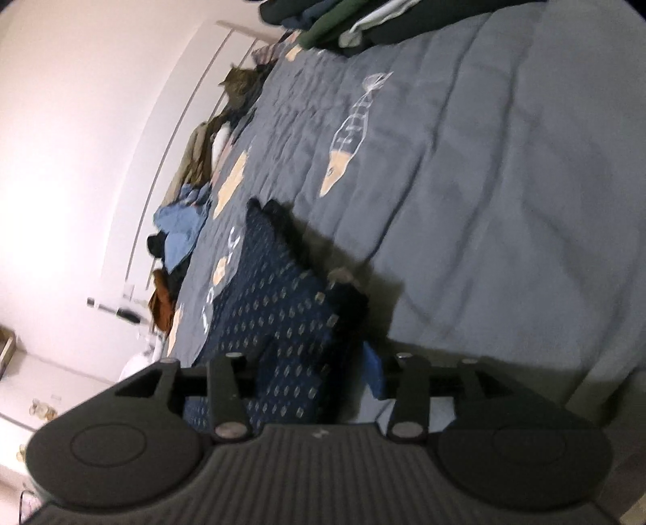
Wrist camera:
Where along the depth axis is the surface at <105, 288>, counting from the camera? 5.9 ft
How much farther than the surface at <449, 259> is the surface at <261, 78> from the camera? 2.9 ft
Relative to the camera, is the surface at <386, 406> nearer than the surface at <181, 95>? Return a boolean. true
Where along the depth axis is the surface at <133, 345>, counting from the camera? 6.7 ft
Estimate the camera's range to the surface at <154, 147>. 4.9 ft
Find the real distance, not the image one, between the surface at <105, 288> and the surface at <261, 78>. 5.8 ft
